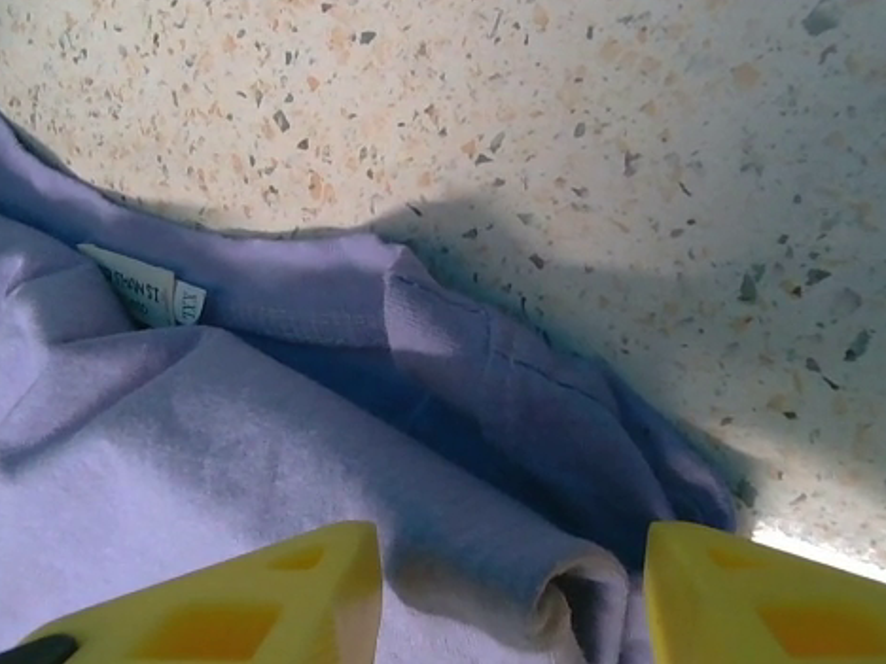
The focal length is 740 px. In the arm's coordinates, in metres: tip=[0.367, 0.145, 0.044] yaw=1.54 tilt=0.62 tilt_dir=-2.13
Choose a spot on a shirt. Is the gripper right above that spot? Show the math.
Shirt: at (515, 577)
Going straight down, the gripper lands at: (517, 551)
Offset right in the picture ≈ 0.000 m
Offset up in the picture ≈ -0.003 m
Picture right, in the arm's axes = (cos(yaw), sin(yaw)) = (cos(1.54), sin(1.54)) = (0.031, 1.000)
Picture up, in the arm's axes = (-sin(yaw), cos(yaw)) = (-1.000, 0.031)
Move = offset right × picture right + offset up × picture up = 0.000 × (0.031, 1.000) + (-0.003) × (-1.000, 0.031) = (0.003, 0.000) m
Goal = tip + move = (0.367, 0.145) + (0.003, 0.000) = (0.370, 0.145) m
Length of the move = √(0.003² + 0.000²) = 0.003 m
Lined up (within 0.02 m)? 0.003 < 0.02, so yes
